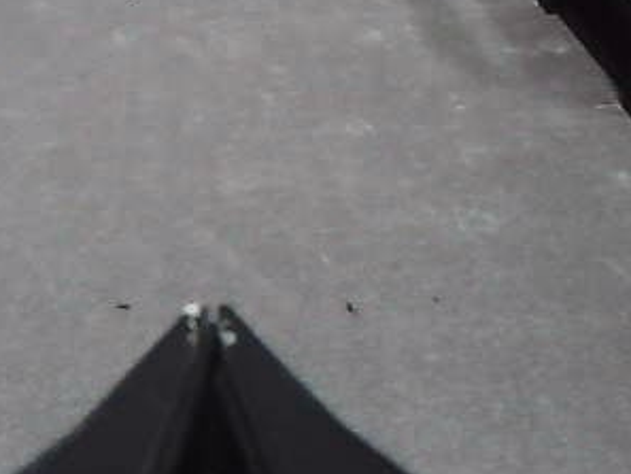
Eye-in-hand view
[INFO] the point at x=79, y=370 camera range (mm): 284
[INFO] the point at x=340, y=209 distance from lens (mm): 353
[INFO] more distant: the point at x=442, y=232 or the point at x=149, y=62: point at x=149, y=62
